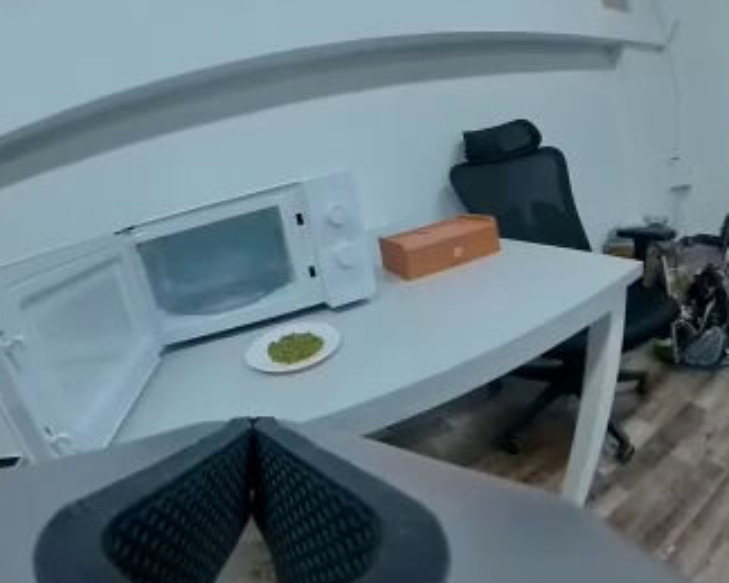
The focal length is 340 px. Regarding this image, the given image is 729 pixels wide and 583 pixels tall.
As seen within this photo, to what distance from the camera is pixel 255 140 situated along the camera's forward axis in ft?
3.778

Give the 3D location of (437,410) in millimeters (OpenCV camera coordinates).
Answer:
(317, 497, 1464)

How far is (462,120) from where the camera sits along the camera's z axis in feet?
4.828

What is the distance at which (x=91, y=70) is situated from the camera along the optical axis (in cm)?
73.8

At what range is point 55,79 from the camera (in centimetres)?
68.9

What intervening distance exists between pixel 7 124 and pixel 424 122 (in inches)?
65.42

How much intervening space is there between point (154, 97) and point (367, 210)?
95.9 centimetres

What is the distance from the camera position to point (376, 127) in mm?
1326

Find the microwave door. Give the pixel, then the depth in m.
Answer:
[61, 336], 0.279 m

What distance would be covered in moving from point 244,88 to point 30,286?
1.159 meters

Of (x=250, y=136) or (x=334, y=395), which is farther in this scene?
(x=250, y=136)

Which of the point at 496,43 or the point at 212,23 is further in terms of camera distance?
the point at 496,43

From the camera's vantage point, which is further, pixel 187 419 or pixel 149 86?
pixel 149 86

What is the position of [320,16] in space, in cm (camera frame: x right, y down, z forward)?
(-9.8, -98.9, 100.5)

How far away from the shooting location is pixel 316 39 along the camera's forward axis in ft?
3.347

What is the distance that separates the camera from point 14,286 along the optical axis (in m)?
0.210

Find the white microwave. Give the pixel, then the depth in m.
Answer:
[257, 255], 0.841 m

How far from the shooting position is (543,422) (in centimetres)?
128.0

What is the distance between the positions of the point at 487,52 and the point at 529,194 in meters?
0.740
